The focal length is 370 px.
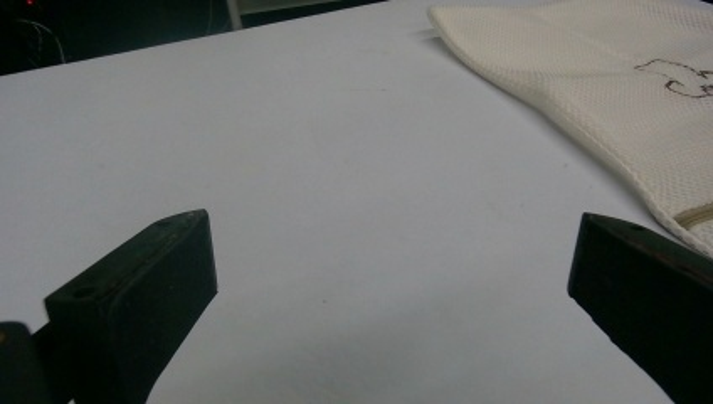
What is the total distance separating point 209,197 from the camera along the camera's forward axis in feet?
0.75

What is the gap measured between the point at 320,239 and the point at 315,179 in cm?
4.9

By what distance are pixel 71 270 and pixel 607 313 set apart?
0.776 feet

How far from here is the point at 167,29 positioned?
56.25 inches

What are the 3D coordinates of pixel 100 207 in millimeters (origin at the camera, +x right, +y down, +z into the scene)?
(-157, 3, 222)

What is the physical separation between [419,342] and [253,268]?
0.09 metres

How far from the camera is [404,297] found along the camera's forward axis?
18.4 cm

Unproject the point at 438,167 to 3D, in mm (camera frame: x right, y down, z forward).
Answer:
(55, -24, 247)

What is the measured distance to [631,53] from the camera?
351 mm

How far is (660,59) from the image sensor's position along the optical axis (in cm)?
34.4

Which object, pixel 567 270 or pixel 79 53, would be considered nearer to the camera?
pixel 567 270

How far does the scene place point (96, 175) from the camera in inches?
9.46

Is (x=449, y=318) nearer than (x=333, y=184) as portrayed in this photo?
Yes

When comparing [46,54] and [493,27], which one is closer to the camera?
[493,27]

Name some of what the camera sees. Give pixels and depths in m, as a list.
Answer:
- bag (607,58): 0.344 m

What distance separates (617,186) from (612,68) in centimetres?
16.5

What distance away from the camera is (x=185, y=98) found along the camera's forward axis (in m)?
0.30

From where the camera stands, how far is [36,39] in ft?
4.33
